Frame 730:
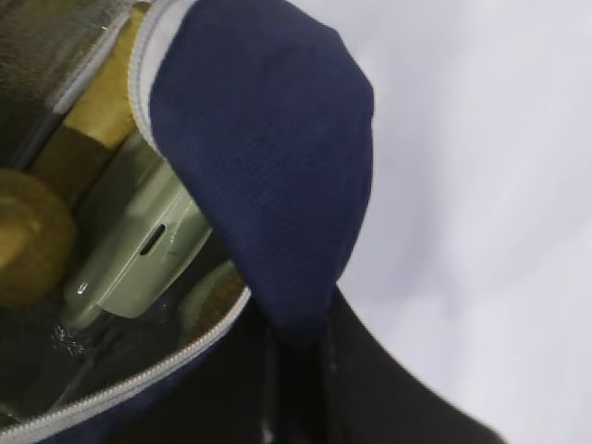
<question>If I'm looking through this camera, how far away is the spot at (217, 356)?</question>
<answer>0.078 m</answer>
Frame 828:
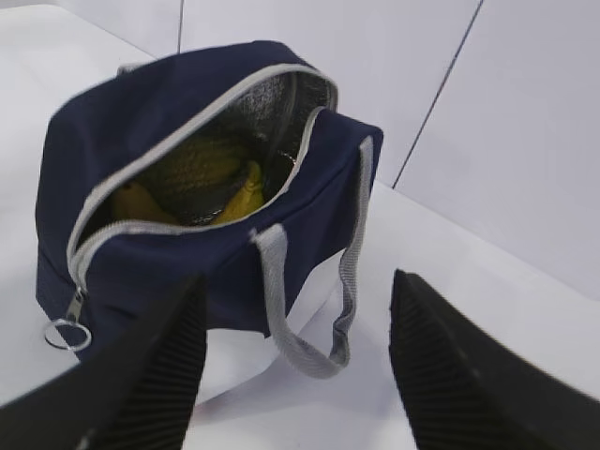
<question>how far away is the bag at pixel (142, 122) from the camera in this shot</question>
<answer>0.270 m</answer>
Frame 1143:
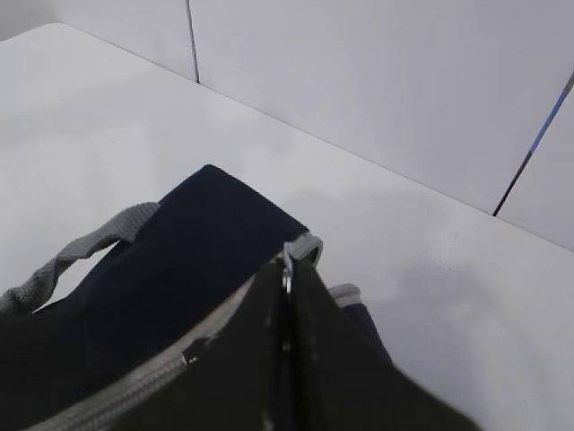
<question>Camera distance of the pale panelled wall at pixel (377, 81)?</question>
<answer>0.445 m</answer>
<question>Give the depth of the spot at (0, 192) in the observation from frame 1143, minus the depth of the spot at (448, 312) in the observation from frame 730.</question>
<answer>0.108 m</answer>
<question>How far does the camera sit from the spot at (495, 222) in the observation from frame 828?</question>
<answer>0.593 m</answer>
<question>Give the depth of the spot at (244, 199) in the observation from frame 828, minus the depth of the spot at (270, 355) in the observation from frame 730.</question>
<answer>0.362 m</answer>
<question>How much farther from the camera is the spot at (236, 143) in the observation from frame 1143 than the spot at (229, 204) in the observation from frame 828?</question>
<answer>0.072 m</answer>
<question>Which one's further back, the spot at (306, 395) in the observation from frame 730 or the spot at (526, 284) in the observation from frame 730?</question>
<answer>the spot at (526, 284) in the observation from frame 730</answer>
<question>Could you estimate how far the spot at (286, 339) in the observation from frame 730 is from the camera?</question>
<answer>0.095 m</answer>
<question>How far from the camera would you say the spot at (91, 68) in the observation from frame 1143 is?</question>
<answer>0.624 m</answer>
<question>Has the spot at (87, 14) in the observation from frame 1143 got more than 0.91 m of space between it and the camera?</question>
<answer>no</answer>
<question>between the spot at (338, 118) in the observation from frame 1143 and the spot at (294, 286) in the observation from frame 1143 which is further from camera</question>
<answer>the spot at (338, 118) in the observation from frame 1143</answer>
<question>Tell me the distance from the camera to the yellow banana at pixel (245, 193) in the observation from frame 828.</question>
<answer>0.442 m</answer>
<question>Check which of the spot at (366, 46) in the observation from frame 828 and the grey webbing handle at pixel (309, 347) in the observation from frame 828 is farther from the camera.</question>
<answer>the spot at (366, 46) in the observation from frame 828</answer>
